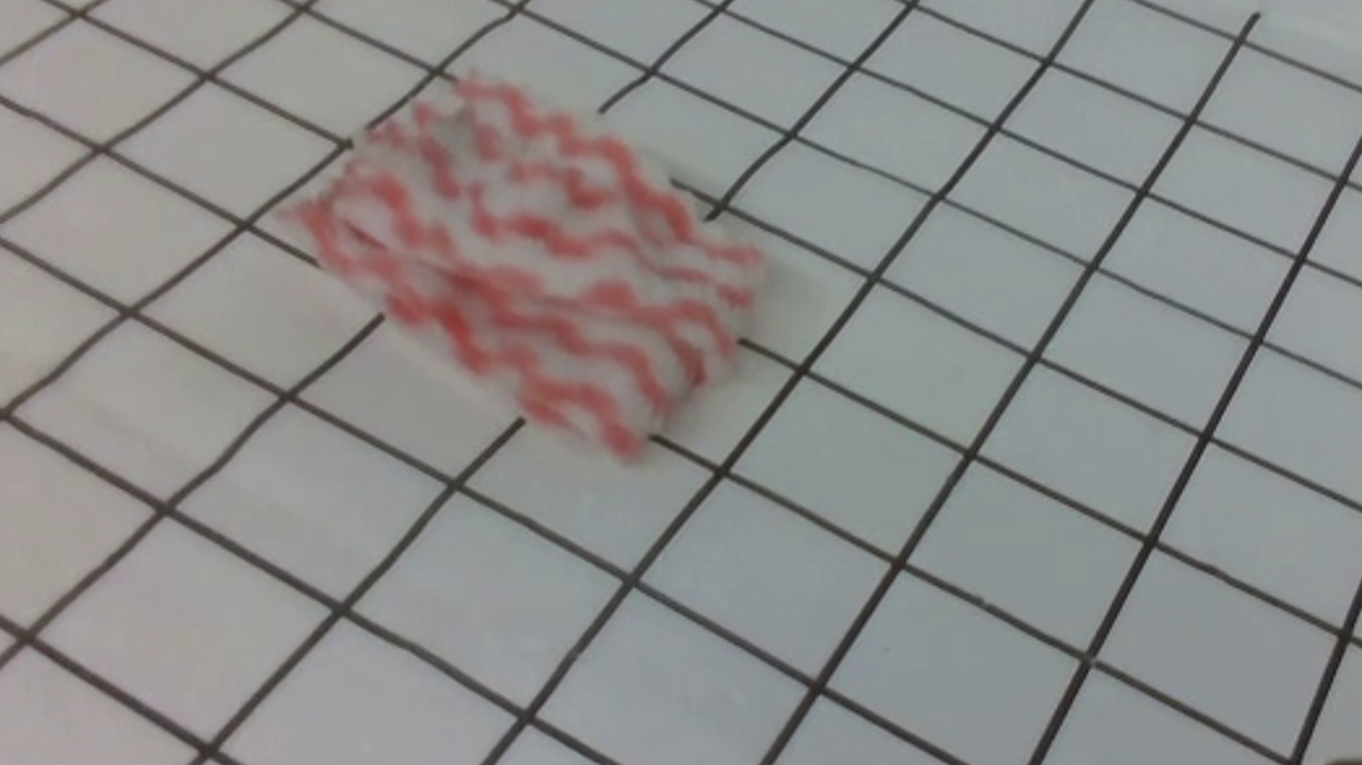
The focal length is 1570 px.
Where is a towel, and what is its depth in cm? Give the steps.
Position in the image: (529, 266)
Edges: (373, 130), (713, 380)
Apparent size = √((713 − 373)² + (380 − 130)²) = 422 px
Actual size ≈ 11.0 cm
Depth = focal length × actual size / apparent size = 1570 × 11.0 / 422 = 40.9 cm
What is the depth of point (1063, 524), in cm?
37.1
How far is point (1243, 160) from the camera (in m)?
0.456
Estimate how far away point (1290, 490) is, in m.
0.386
